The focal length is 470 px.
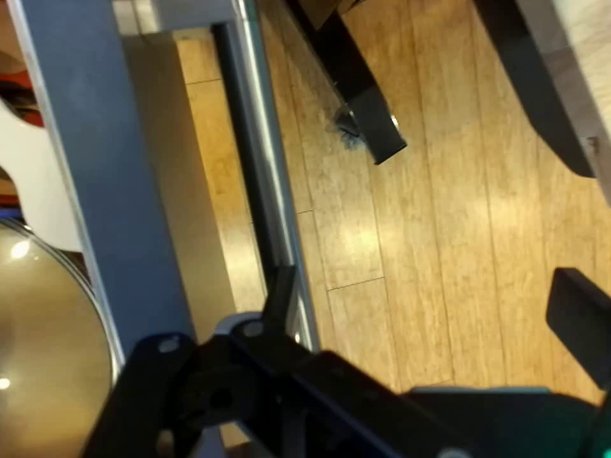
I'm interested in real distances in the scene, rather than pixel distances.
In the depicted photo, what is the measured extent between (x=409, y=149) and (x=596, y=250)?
0.550 metres

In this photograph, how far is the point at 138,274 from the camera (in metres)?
0.121

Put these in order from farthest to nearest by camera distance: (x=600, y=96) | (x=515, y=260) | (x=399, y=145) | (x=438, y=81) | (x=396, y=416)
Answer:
(x=515, y=260), (x=438, y=81), (x=399, y=145), (x=600, y=96), (x=396, y=416)

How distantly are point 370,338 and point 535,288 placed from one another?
42.5 cm

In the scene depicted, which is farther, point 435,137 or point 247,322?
point 435,137

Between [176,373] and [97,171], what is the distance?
0.052 metres

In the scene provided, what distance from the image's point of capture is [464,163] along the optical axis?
40.94 inches

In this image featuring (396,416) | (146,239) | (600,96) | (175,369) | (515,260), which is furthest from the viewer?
(515,260)

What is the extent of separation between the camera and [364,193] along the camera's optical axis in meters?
1.017

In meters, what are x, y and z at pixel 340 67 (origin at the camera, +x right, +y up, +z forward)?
(0.065, 0.294, 0.847)

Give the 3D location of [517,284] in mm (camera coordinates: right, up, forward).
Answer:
(510, -134, 1096)

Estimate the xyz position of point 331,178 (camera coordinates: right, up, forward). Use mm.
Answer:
(56, 109, 1003)

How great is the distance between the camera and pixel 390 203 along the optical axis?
40.46 inches

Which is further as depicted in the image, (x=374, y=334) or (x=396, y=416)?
(x=374, y=334)

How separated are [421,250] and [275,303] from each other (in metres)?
0.962

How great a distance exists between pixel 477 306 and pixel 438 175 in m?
0.329

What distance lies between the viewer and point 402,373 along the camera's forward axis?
1088 mm

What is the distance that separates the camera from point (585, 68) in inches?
10.63

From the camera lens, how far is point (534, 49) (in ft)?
1.003

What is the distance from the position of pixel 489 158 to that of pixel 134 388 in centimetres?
107.3

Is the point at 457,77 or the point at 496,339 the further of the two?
the point at 496,339

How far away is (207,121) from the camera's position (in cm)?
96.2

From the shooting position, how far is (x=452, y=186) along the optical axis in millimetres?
1042
